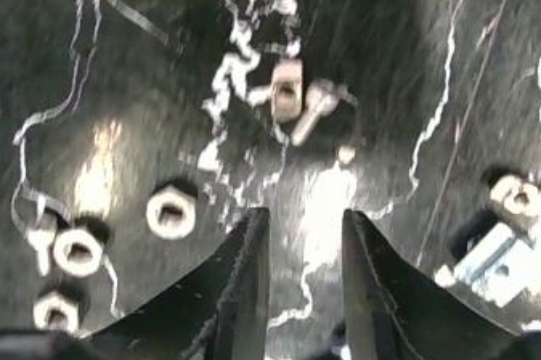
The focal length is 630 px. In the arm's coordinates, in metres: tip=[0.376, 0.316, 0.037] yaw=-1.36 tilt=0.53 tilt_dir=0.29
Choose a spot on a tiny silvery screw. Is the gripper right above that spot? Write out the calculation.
Tiny silvery screw: pixel (321, 97)
Going straight down, the gripper lands at: (309, 182)
Error right in the image ≈ 0.003 m
Error up in the image ≈ 0.026 m
Image right, in the arm's axes = (cos(yaw), sin(yaw)) = (cos(-1.36), sin(-1.36)) = (0.209, -0.978)
Image up, in the arm's axes = (-sin(yaw), cos(yaw)) = (0.978, 0.209)
Move = error right × image right + error up × image up = 0.003 × (0.209, -0.978) + 0.026 × (0.978, 0.209) = (0.026, 0.002) m
New position = tip + move = (0.376, 0.316) + (0.026, 0.002) = (0.402, 0.318) m
Distance to move = √(0.026² + 0.002²) = 0.026 m
Lined up (within 0.02 m)? 0.026 ≥ 0.02, so no
